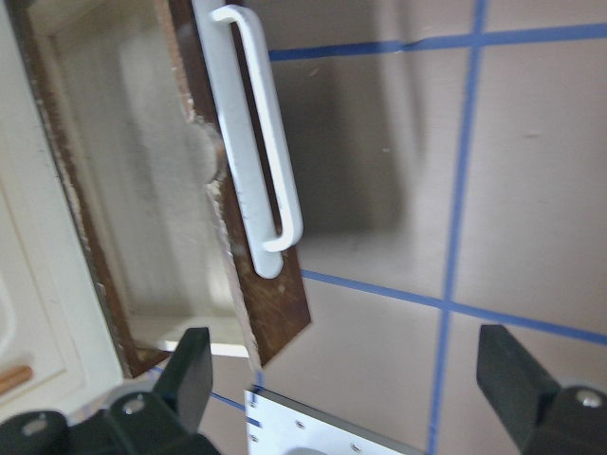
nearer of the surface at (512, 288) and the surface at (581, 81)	The surface at (581, 81)
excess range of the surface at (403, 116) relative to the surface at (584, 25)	9 centimetres
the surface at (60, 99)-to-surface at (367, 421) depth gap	18 centimetres
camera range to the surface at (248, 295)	31 centimetres
